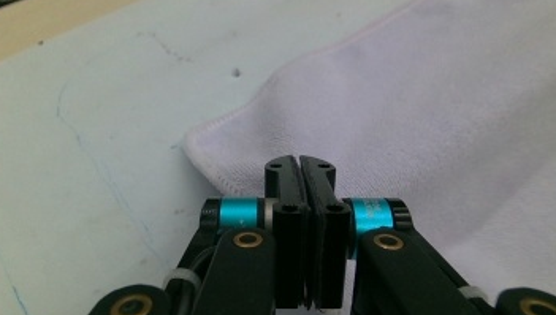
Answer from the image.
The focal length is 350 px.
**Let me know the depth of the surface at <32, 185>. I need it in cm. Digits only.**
15.9

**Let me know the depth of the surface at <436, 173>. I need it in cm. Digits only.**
17.2

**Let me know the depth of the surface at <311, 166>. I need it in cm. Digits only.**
11.1

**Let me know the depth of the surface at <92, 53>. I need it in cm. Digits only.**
20.4

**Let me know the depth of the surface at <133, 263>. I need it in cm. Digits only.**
14.4

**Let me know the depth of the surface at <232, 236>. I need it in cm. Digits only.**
7.2

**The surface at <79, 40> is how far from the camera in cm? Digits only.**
20.9

